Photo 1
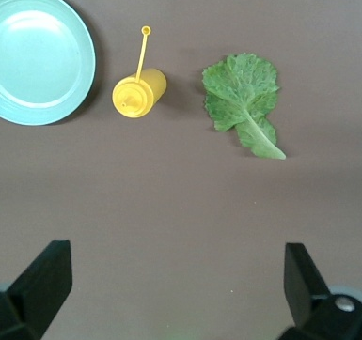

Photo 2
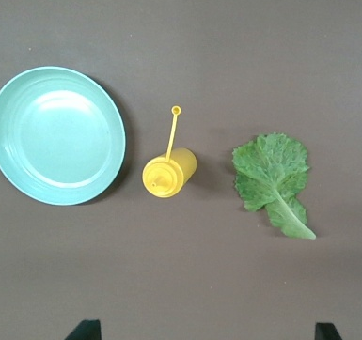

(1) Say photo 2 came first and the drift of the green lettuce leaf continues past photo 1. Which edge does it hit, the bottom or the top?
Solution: The top
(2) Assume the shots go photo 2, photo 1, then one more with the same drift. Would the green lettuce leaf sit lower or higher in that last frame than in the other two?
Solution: Higher
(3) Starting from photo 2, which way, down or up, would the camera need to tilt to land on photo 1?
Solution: Down
